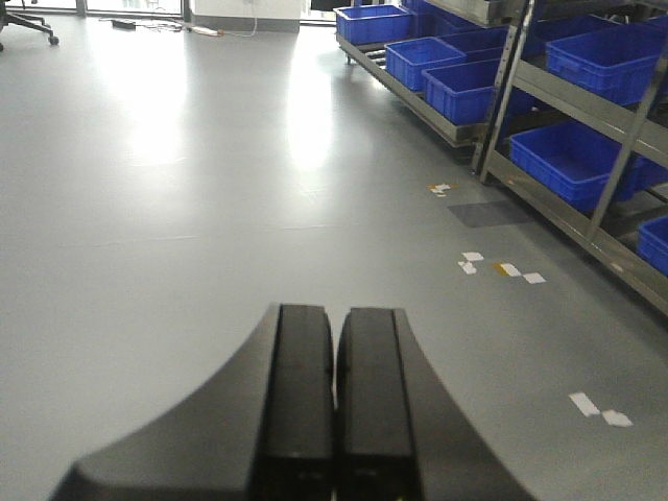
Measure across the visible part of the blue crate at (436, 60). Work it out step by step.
Actual span ~ 41.6 cm
Edges: (387, 70), (464, 55)
Span in the image = sqrt((464 - 387)**2 + (70 - 55)**2) = 78 px
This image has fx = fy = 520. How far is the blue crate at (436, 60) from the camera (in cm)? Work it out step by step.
Depth = focal length * actual span / span in the image = 520 * 41.6 / 78 = 277.3 cm
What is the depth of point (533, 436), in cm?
124.5
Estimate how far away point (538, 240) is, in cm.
199.3
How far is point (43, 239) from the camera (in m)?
1.752
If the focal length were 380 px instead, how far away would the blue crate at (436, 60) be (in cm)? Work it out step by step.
Depth = focal length * actual span / span in the image = 380 * 41.6 / 78 = 202.7 cm
